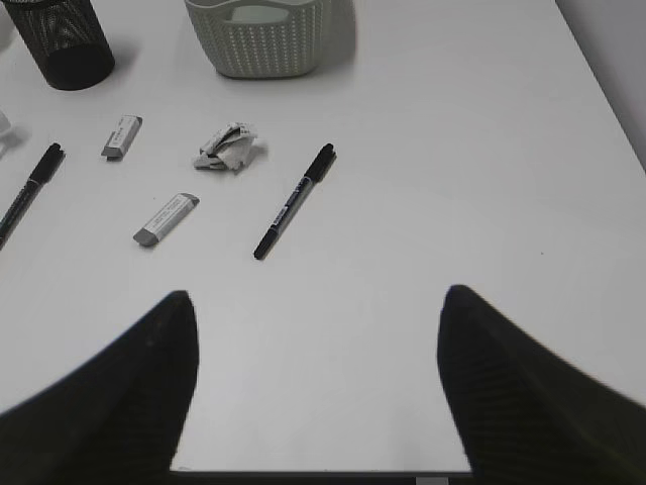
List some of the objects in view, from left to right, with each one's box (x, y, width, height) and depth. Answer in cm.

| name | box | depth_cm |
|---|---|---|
| black mesh pen holder | [0, 0, 115, 90] | 51.1 |
| crumpled paper | [0, 111, 11, 25] | 49.9 |
| black marker pen | [0, 143, 65, 106] | 47.1 |
| gray eraser | [101, 115, 41, 45] | 48.0 |
| gray plastic basket | [185, 0, 147, 78] | 49.7 |
| crumpled paper | [193, 122, 64, 49] | 44.9 |
| black marker pen | [253, 143, 83, 117] | 44.9 |

